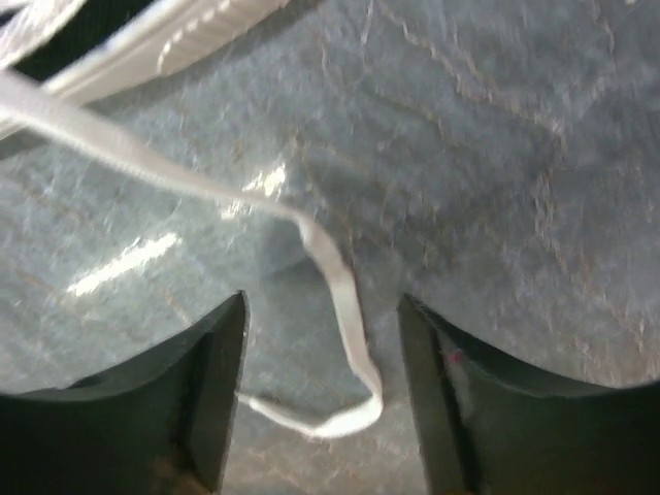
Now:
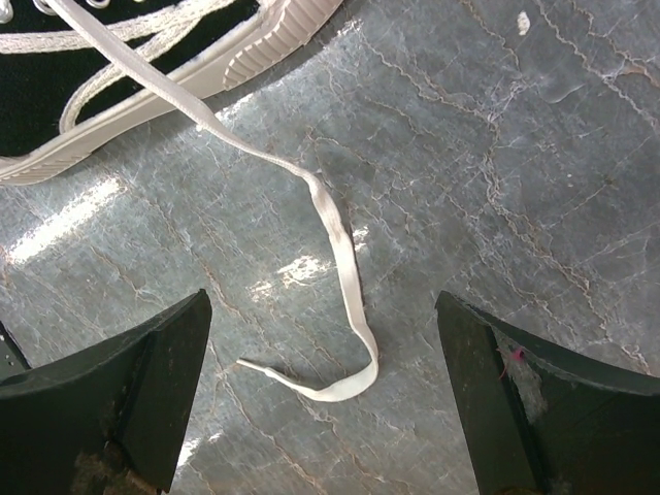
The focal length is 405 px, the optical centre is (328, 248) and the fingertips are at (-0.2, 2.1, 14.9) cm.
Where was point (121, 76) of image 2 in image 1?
out of view
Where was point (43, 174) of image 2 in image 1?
out of view
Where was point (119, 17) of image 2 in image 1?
out of view
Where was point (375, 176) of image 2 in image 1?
[387, 199]
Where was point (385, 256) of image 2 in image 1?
[394, 291]
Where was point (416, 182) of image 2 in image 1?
[442, 207]
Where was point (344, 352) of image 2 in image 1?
[342, 384]
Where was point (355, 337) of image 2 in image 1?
[355, 371]
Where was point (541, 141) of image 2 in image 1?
[623, 163]
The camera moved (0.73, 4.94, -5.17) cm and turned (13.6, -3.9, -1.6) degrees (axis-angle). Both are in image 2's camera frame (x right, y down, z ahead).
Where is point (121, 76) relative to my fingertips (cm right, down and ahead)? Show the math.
In image 1: out of view, so can't triangulate
Depth ~ 15.2 cm
Right of the camera = (x - centre x) * depth / focal length = (121 - 328) * 15.2 / 405 = -7.8 cm
Down from the camera = (y - centre y) * depth / focal length = (76 - 248) * 15.2 / 405 = -6.5 cm
From the fingertips = (right, down, depth) - fingertips = (-7.8, -6.5, 15.2) - (-0.2, 2.1, 14.9) = (-7.6, -8.6, 0.3) cm
Between the fingers? no
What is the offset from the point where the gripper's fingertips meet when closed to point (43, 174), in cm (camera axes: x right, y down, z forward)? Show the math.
In image 1: out of view, so can't triangulate
Depth ~ 20.8 cm
Right of the camera ~ -14.8 cm
Down from the camera ~ -3.8 cm
From the fingertips = (right, down, depth) - fingertips = (-14.8, -3.8, 20.8) - (-0.2, 2.1, 14.9) = (-14.6, -5.9, 5.9) cm
Between the fingers? no
